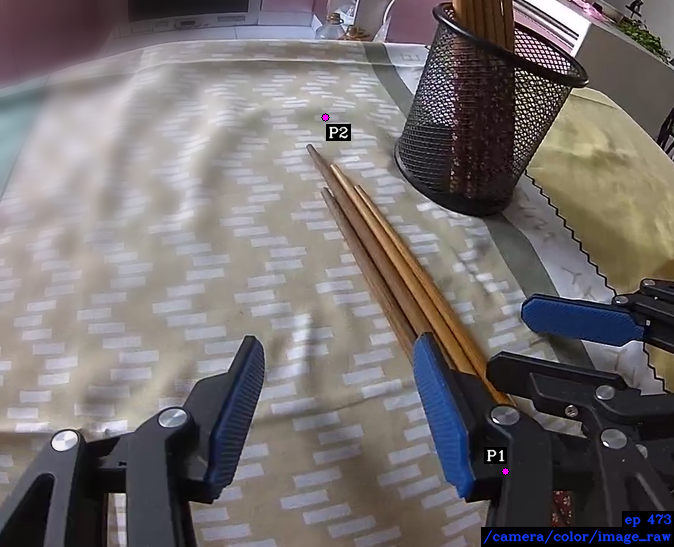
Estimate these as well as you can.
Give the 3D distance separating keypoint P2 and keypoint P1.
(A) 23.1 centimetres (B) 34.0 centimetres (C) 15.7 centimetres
(A) 23.1 centimetres

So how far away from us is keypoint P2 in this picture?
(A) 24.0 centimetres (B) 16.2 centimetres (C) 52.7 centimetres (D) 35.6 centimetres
(A) 24.0 centimetres

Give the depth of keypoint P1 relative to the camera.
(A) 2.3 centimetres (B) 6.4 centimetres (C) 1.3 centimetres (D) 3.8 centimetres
(B) 6.4 centimetres

